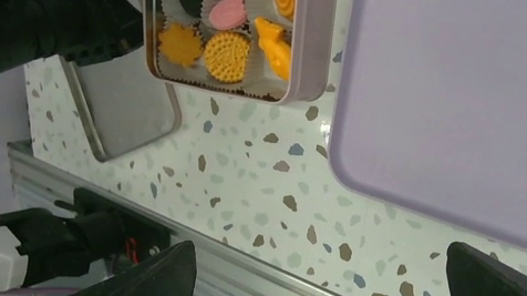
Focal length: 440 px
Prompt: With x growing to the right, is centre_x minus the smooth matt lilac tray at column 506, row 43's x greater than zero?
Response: no

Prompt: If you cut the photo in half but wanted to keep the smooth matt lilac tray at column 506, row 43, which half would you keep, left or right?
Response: right

